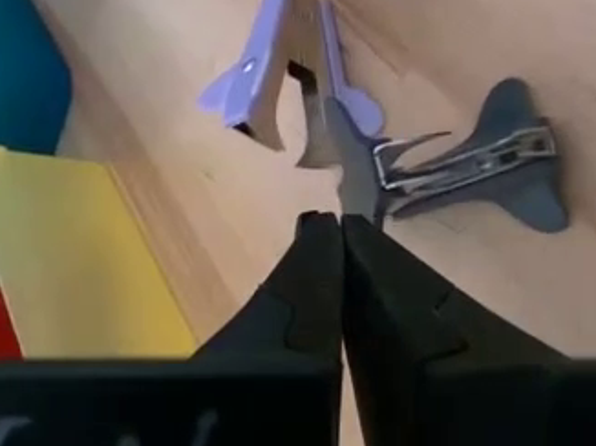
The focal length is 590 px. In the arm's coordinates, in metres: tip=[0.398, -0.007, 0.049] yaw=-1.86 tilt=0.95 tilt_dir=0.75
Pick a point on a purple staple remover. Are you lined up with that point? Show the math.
Purple staple remover: pixel (293, 44)
Where the gripper would land, going straight down: (501, 231)
Gap right in the image: about -0.048 m
Gap up in the image: about 0.052 m
Image right, in the arm's axes = (cos(yaw), sin(yaw)) = (cos(-1.86), sin(-1.86)) = (-0.285, -0.958)
Image up, in the arm's axes = (-sin(yaw), cos(yaw)) = (0.958, -0.285)
Move = gap right * image right + gap up * image up = -0.048 * (-0.285, -0.958) + 0.052 * (0.958, -0.285) = (0.063, 0.031) m
Target = tip + move = (0.398, -0.007) + (0.063, 0.031) = (0.461, 0.024) m
Length of the move = sqrt(0.063^2 + 0.031^2) = 0.070 m
Lined up (within 0.02 m)? 0.070 >= 0.02, so no
